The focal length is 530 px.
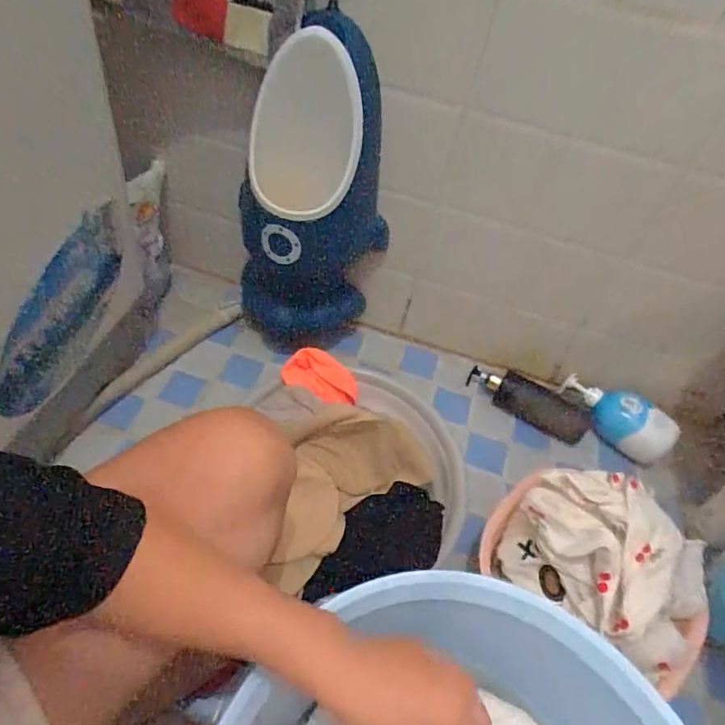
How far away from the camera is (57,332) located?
2.213 ft

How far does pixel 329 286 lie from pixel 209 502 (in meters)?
0.676

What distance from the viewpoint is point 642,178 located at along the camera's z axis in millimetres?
772

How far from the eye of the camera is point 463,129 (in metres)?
0.745

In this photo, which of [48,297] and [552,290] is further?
[552,290]

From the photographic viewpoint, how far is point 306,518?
0.633 metres

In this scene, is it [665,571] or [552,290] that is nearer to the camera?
[665,571]

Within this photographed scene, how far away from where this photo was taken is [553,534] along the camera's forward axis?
667mm

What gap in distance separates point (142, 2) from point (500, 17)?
0.423 metres

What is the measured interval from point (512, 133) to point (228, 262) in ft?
1.829

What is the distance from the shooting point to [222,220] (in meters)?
0.950

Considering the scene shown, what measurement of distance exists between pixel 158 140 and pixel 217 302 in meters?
0.303

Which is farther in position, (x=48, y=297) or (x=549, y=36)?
(x=549, y=36)

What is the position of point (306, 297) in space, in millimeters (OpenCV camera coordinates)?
(-112, -130, 1046)

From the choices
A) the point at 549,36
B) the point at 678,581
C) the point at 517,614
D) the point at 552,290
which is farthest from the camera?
the point at 552,290

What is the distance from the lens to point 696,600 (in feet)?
2.284

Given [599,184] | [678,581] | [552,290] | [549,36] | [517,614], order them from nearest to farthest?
1. [517,614]
2. [678,581]
3. [549,36]
4. [599,184]
5. [552,290]

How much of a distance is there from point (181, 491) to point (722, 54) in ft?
2.630

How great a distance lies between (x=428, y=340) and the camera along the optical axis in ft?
3.487

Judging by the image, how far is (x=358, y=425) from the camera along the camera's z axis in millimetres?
707

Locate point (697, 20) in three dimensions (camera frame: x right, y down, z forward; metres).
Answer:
(0.407, -0.417, 0.642)

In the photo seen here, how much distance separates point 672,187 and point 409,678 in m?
0.753

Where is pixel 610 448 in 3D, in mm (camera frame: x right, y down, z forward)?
(442, 153, 961)
